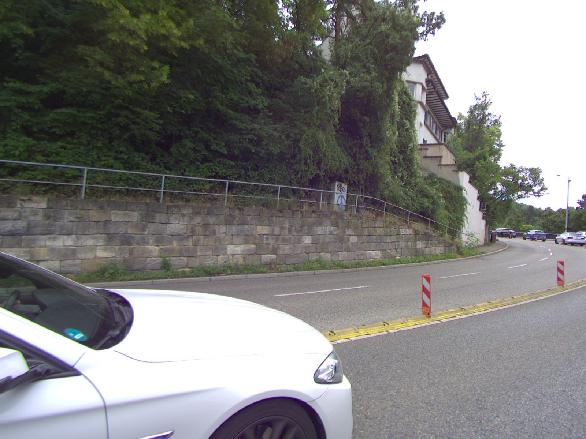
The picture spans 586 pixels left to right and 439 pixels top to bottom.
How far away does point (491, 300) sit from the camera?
281 inches

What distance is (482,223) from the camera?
31129mm

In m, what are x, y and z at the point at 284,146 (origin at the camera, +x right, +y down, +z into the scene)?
(-0.33, -2.87, 14.77)

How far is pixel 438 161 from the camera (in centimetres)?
2470

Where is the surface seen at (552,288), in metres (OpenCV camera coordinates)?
(6.63, 1.68, 9.16)

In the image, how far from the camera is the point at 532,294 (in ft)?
26.8

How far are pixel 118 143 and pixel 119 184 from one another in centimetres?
138

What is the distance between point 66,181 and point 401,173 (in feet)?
54.6

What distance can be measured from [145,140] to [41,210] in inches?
166

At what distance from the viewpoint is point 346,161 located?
1683cm

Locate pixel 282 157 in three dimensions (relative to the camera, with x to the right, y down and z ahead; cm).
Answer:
(-43, -247, 1483)

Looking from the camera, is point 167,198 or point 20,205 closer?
point 20,205

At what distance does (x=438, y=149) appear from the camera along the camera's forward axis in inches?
1042

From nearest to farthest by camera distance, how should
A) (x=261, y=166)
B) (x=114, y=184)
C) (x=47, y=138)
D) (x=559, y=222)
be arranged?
1. (x=114, y=184)
2. (x=47, y=138)
3. (x=261, y=166)
4. (x=559, y=222)

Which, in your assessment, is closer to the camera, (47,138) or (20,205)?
(20,205)

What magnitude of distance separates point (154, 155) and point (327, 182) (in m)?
7.65

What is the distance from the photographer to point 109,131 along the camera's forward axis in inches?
440

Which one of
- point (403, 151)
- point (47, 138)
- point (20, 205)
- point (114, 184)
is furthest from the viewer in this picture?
point (403, 151)

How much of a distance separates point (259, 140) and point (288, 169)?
185 cm

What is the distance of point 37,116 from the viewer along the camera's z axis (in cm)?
1029

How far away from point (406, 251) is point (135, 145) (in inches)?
484

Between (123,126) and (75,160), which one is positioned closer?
(75,160)

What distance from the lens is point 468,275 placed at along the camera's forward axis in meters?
11.6
